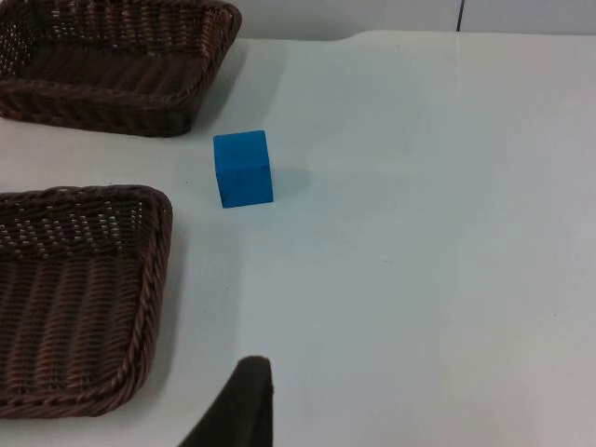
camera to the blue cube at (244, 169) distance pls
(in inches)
19.7 inches
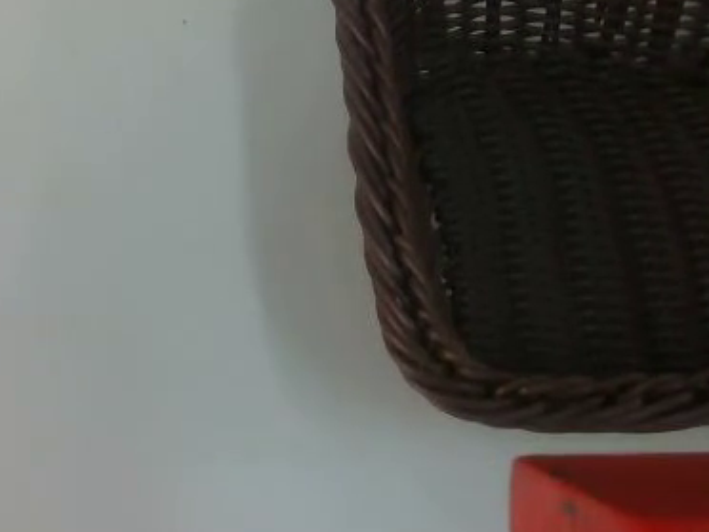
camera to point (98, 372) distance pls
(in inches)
14.8 inches
